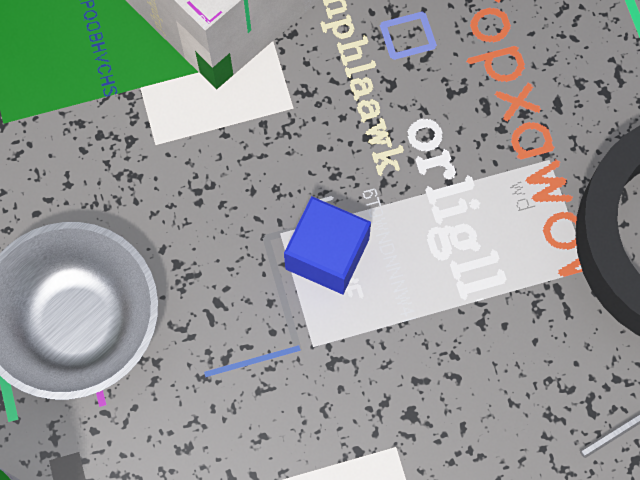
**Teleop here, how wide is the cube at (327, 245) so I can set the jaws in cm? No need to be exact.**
3

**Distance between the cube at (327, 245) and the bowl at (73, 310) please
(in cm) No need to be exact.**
12

